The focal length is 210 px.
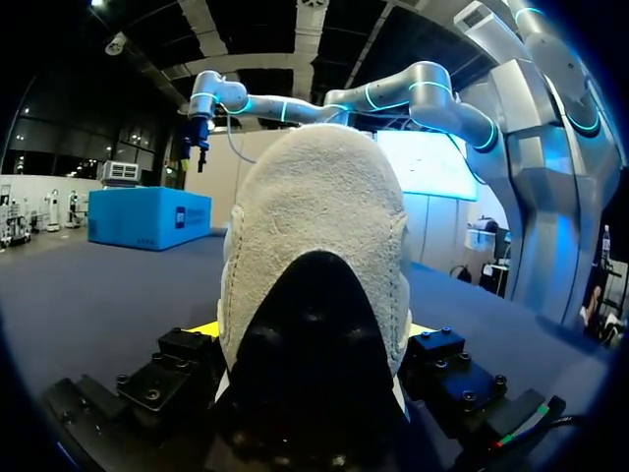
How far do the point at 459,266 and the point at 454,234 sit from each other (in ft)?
1.444

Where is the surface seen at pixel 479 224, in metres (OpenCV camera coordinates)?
(2.291, -0.221, 2.185)

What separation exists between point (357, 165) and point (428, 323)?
0.642 ft

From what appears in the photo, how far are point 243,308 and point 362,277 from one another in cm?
4.0

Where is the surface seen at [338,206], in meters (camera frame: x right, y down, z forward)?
(0.009, -0.012, 0.068)

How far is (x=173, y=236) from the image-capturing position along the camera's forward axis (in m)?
0.428

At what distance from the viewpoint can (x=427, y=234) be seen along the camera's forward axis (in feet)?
7.464

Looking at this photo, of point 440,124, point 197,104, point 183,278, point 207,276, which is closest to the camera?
point 183,278

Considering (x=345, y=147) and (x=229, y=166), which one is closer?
(x=345, y=147)

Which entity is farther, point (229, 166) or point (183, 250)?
point (229, 166)

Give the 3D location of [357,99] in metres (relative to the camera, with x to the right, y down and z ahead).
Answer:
(0.147, -0.467, 0.563)

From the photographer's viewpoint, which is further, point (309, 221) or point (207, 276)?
point (207, 276)

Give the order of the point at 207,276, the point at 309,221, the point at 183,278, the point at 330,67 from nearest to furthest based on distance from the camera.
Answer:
the point at 309,221, the point at 183,278, the point at 207,276, the point at 330,67

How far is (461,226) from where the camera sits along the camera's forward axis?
2.289 meters

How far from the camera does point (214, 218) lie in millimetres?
2492

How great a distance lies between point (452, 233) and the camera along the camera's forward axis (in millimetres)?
2197

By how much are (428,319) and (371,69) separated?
5448 millimetres

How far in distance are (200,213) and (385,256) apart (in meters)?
0.671

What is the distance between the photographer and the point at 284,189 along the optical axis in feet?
0.227

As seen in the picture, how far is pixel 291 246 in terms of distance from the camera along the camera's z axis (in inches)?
2.56

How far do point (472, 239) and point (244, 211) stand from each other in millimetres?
3214

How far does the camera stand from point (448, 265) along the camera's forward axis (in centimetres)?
225.8

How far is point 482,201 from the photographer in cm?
218.3
